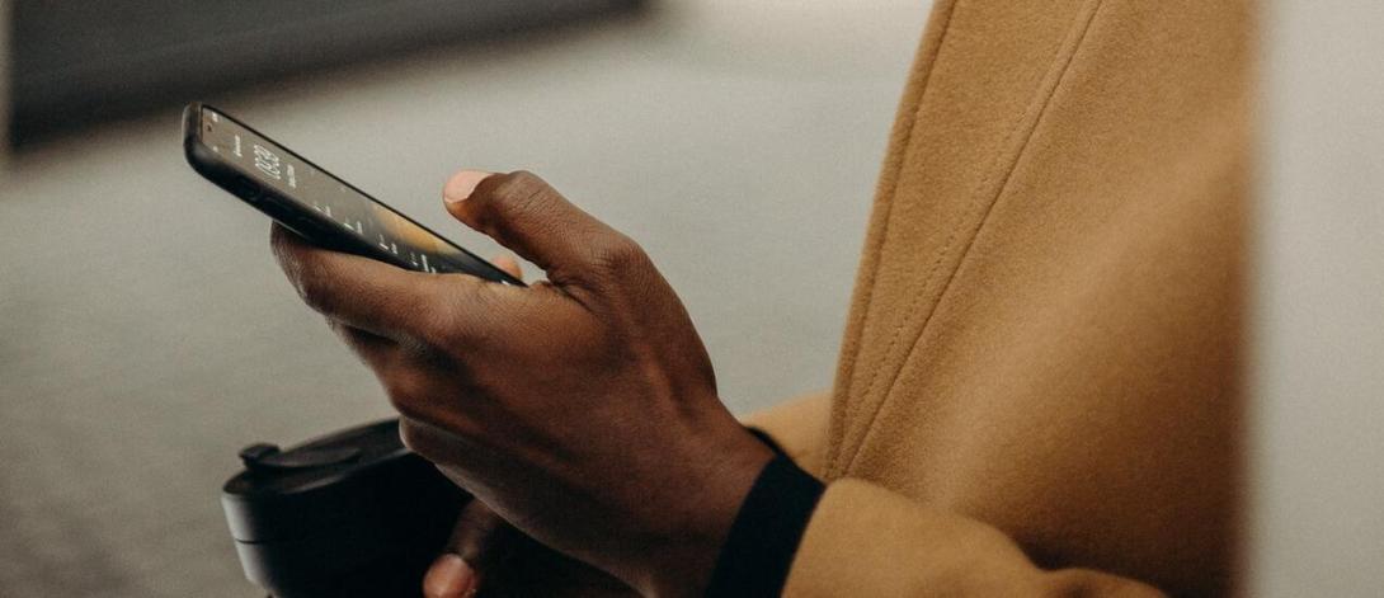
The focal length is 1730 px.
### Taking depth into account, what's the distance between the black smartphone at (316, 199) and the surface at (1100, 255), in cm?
26.4 centimetres

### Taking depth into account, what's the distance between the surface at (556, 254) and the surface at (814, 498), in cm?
11.9 centimetres

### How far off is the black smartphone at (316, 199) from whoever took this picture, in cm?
58.4 centimetres

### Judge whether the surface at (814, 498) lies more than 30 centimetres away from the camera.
yep

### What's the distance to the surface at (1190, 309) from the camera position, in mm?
557 millimetres

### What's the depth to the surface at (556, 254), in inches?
22.8 inches

